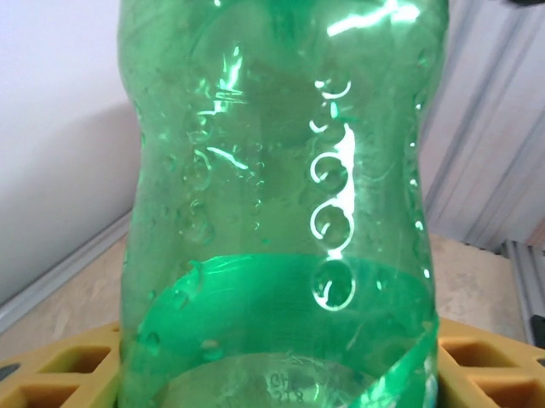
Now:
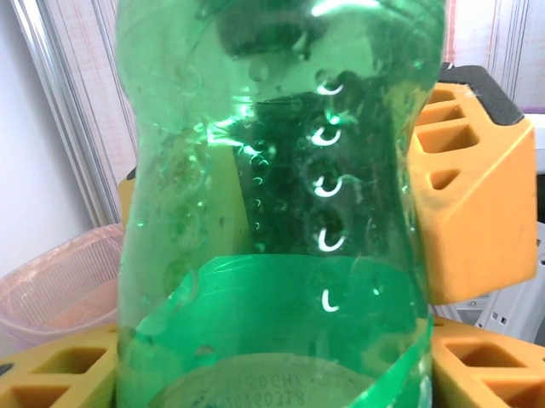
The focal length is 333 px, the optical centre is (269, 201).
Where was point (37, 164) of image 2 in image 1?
out of view
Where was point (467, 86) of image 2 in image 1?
out of view
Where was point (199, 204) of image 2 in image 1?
moved
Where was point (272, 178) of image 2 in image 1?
moved
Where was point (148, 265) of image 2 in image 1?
moved
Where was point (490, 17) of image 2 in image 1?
out of view
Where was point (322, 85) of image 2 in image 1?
moved
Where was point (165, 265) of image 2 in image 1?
moved
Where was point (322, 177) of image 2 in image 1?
moved
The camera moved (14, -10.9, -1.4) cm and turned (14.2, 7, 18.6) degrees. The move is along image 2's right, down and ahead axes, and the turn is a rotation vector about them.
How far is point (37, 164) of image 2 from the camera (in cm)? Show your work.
Match in image 1: out of view, so can't triangulate
Depth: about 72.6 cm
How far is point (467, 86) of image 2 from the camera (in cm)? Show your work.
Match in image 1: out of view, so can't triangulate
Depth: about 8.8 cm
